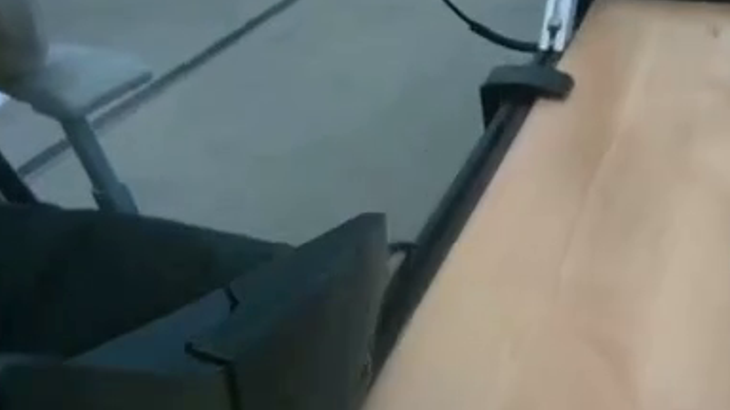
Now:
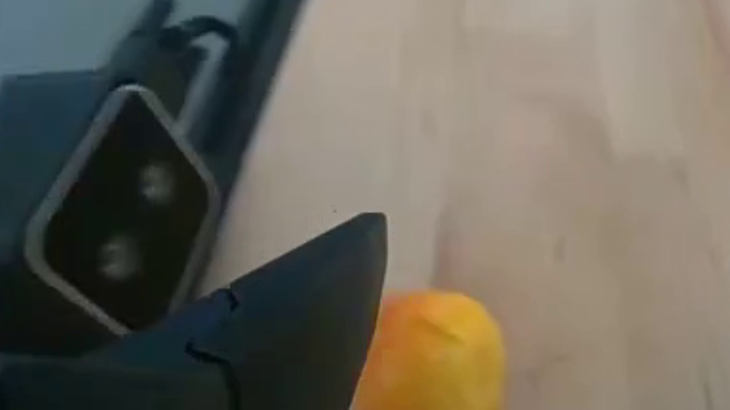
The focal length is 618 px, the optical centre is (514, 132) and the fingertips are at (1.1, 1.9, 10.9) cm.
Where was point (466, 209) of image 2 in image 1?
out of view
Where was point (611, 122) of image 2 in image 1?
[645, 371]
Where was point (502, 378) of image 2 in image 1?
out of view
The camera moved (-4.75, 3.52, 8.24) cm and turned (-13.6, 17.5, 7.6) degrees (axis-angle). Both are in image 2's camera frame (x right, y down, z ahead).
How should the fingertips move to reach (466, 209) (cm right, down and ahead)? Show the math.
Match in image 1: out of view, so can't triangulate
Depth: about 16.4 cm
Right of the camera = (x - centre x) * depth / focal length = (466 - 514) * 16.4 / 618 = -1.3 cm
Down from the camera = (y - centre y) * depth / focal length = (209 - 132) * 16.4 / 618 = 2.0 cm
Offset = (right, down, depth) - fingertips = (-1.3, 2.0, 16.4) - (1.1, 1.9, 10.9) = (-2.4, 0.1, 5.5) cm
Is that point where the fingertips would close? no
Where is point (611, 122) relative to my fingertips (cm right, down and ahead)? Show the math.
Match in image 1: (645, 371)
Lens distortion: small
Corrected for the turn = (645, 371) rotated by (13.6, -17.5, -7.6) degrees = (471, 204)
Shift in x = 471 - 611 = -140 px
Pixels from centre = 471 - 514 = -43 px
Depth = (focal length * move right - pixels from centre * move ahead) / shift = (618 * (-4.75) - (-43) * 8.24) / (-140) = (-2935.5 - (-354.32)) / (-140) = -2581.18 / (-140) = 18.4 cm
Right of the camera = (x - centre x) * depth / focal length = (611 - 514) * 18.4 / 618 = 2.9 cm
Down from the camera = (y - centre y) * depth / focal length = (122 - 132) * 18.4 / 618 = -0.3 cm
Offset = (right, down, depth) - fingertips = (2.9, -0.3, 18.4) - (1.1, 1.9, 10.9) = (1.8, -2.2, 7.5) cm
Is that point where the fingertips would close? no
